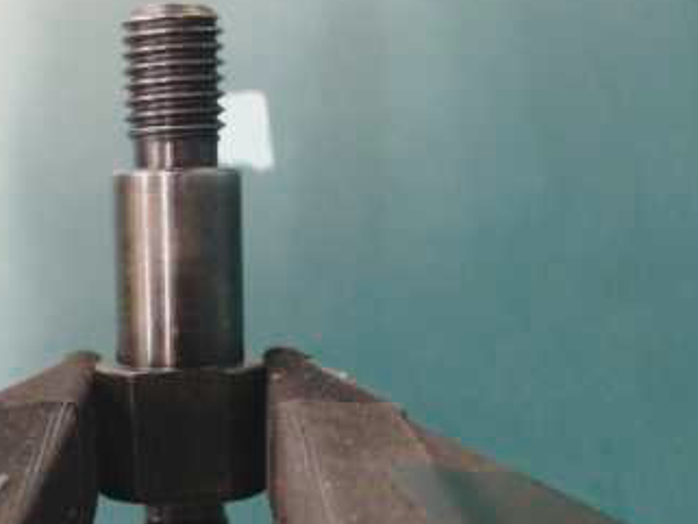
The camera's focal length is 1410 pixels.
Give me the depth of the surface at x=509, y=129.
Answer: 23.8 centimeters.
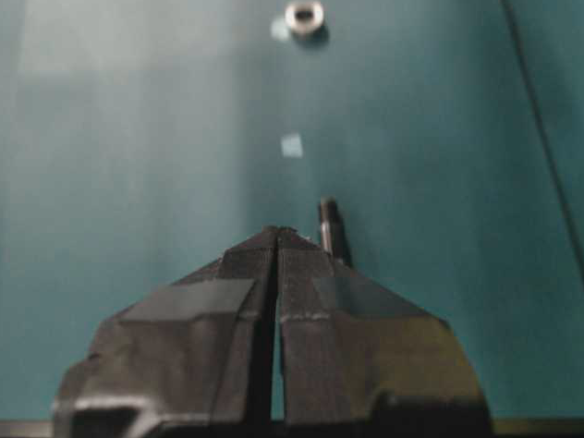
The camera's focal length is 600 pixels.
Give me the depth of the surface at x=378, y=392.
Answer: 6.4 centimeters.
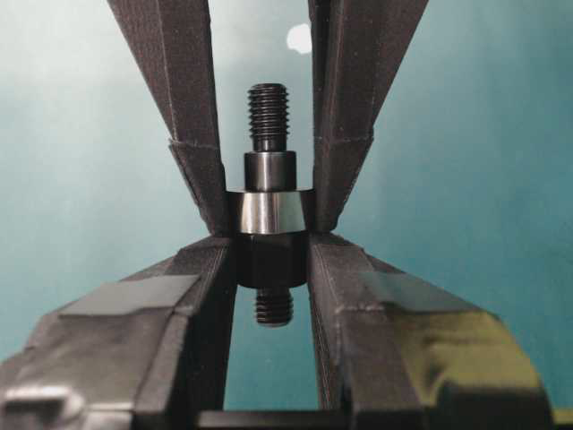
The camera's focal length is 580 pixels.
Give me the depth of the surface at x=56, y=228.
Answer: 25.1 centimeters.
